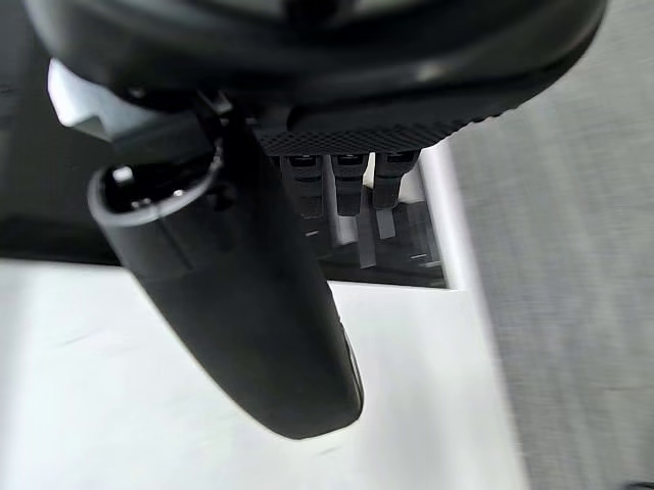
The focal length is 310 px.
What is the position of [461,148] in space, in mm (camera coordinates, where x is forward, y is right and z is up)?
(704, 294, 232)

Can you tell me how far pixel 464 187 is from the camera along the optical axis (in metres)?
0.69

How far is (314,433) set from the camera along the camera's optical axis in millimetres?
86

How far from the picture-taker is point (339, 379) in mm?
78

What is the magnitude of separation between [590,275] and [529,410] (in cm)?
25.8

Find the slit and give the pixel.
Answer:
(410, 250)

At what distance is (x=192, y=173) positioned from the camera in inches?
1.89

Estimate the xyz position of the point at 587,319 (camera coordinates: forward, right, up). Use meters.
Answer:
(0.506, 0.418, -0.112)

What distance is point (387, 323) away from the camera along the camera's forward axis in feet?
1.34

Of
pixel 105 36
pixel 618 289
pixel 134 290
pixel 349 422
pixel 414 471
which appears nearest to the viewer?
pixel 105 36

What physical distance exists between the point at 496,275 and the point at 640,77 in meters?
0.41

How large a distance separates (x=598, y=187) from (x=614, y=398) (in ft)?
1.12

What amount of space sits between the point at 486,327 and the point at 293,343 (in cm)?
64.8

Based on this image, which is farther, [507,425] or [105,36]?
[507,425]

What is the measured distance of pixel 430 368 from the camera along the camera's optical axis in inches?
17.62

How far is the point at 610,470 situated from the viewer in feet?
1.52

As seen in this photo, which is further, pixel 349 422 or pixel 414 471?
pixel 414 471

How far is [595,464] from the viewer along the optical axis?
0.48 meters
